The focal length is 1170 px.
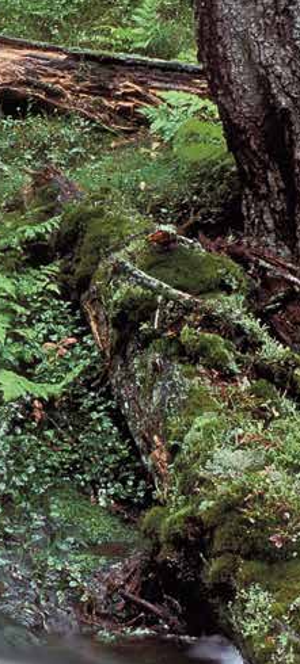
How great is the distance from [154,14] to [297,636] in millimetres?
6925

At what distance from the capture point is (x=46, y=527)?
194 inches

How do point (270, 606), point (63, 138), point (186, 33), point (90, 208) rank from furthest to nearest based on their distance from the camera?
point (186, 33), point (63, 138), point (90, 208), point (270, 606)

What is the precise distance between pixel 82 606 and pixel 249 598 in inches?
34.8

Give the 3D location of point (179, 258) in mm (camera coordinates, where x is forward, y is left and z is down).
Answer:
(5585, -143, -356)

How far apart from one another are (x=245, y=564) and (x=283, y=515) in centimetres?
22

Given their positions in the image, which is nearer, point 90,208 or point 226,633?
point 226,633

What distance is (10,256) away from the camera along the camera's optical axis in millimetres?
6276

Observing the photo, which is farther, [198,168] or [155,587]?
[198,168]

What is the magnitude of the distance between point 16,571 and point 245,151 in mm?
2276

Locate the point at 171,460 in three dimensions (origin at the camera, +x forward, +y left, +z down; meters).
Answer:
(4.65, -0.09, 0.50)

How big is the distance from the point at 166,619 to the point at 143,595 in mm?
156

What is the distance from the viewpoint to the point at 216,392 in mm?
4766

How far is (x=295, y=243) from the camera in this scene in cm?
563

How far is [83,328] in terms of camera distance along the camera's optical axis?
5.93 metres

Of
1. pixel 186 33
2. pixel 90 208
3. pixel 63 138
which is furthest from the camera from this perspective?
pixel 186 33

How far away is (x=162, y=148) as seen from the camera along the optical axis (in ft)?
24.0

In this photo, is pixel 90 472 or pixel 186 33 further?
pixel 186 33

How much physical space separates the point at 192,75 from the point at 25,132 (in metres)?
1.22

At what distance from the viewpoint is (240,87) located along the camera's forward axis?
546 centimetres

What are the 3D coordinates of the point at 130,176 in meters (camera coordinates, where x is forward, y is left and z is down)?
(6.97, 0.11, -0.93)

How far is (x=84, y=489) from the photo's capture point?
17.1 feet

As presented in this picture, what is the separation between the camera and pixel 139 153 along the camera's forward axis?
7.33 metres
